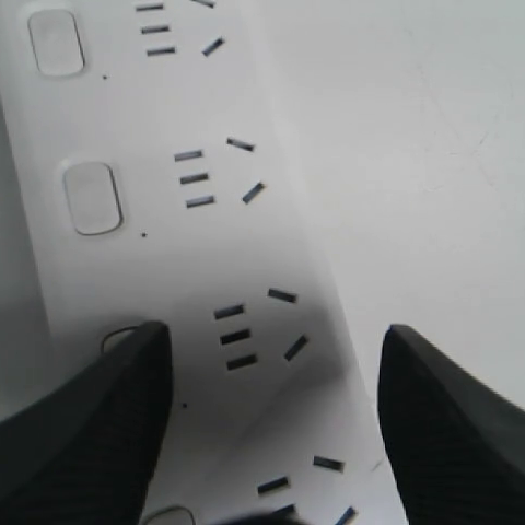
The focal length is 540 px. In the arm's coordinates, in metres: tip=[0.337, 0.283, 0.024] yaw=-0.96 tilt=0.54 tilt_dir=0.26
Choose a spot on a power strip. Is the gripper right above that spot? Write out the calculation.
Power strip: pixel (166, 210)
Spot straight below the gripper: (264, 384)
Error right in the image ~ -0.025 m
Error up in the image ~ 0.042 m
Image right, in the arm's axes = (cos(yaw), sin(yaw)) = (cos(-0.96), sin(-0.96)) = (0.574, -0.819)
Image up, in the arm's axes = (-sin(yaw), cos(yaw)) = (0.819, 0.574)
Move = error right * image right + error up * image up = -0.025 * (0.574, -0.819) + 0.042 * (0.819, 0.574) = (0.020, 0.045) m
New position = tip + move = (0.337, 0.283) + (0.020, 0.045) = (0.357, 0.328) m
Distance to move = sqrt(0.020**2 + 0.045**2) = 0.049 m
Lined up (within 0.02 m)? 0.049 >= 0.02, so no
